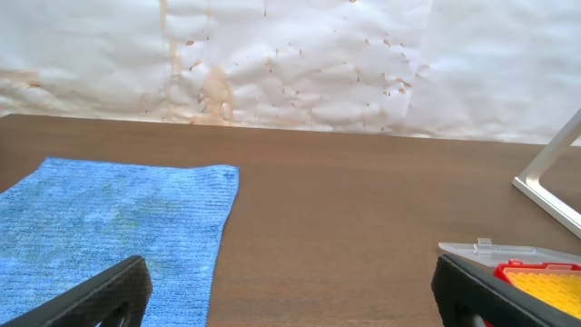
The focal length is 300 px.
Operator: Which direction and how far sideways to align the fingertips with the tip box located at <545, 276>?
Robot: 216mm to the right
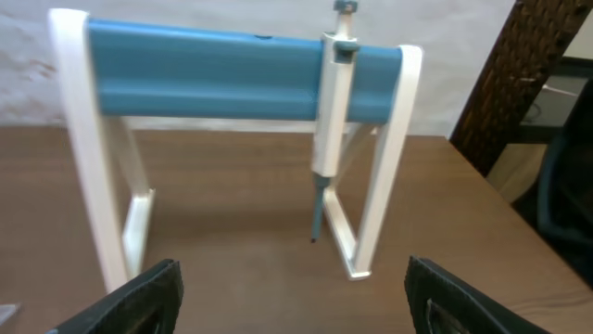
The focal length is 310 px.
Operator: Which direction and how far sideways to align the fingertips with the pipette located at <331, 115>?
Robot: 28mm to the right
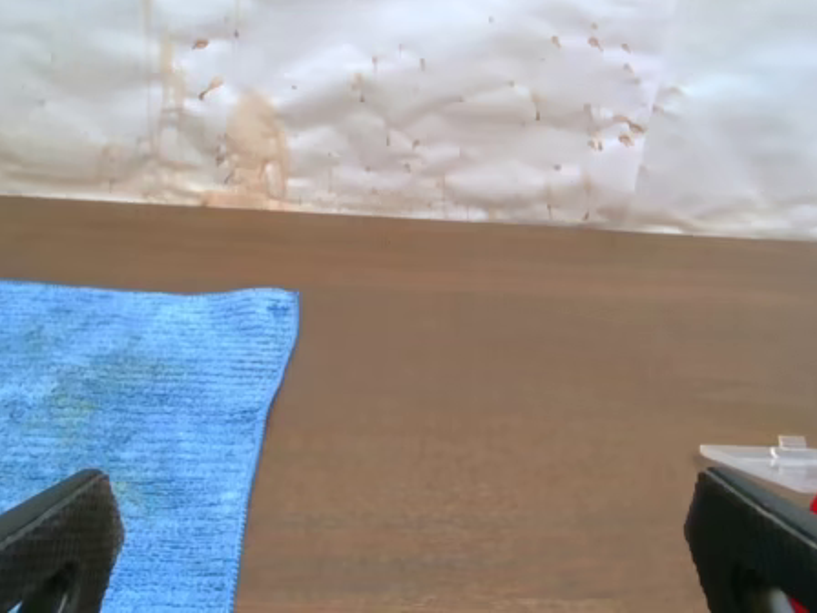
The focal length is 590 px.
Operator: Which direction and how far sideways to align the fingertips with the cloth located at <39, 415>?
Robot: 211mm to the left
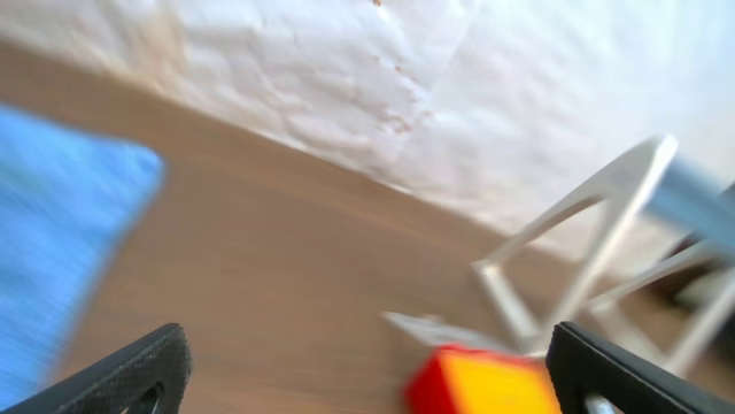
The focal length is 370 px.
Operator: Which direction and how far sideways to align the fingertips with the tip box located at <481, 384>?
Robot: 87mm to the right
